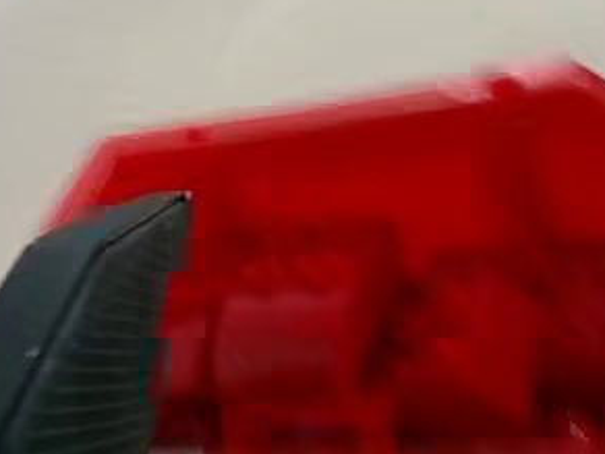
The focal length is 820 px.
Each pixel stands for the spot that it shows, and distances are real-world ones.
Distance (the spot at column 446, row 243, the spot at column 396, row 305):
2.2 cm.
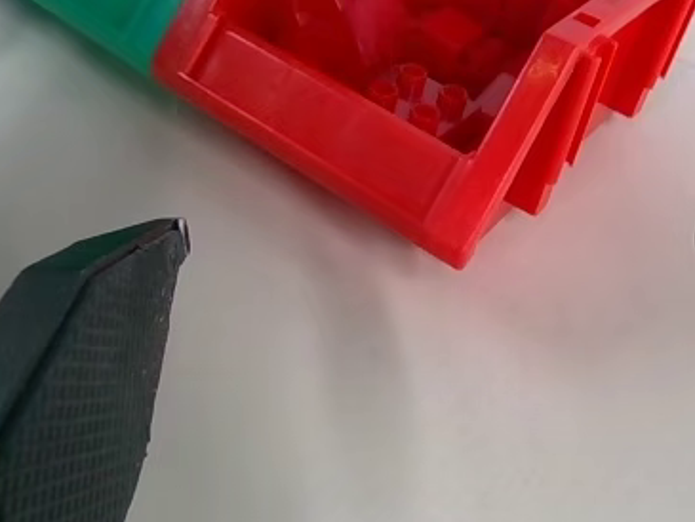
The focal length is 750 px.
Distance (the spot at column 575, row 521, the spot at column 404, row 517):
3.9 cm.
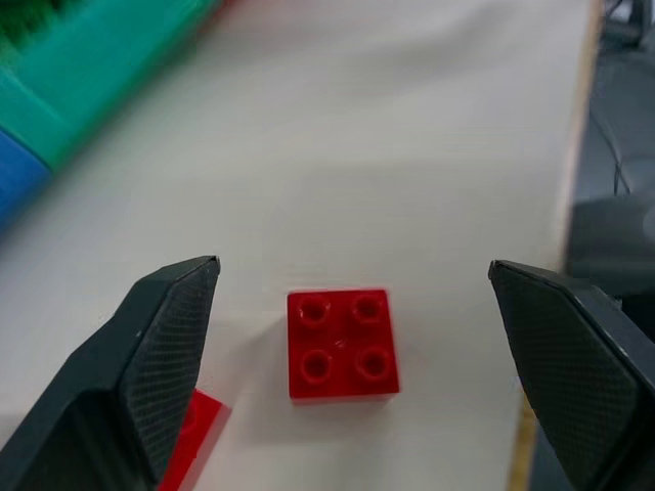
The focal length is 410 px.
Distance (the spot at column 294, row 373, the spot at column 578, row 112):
17.4 cm.
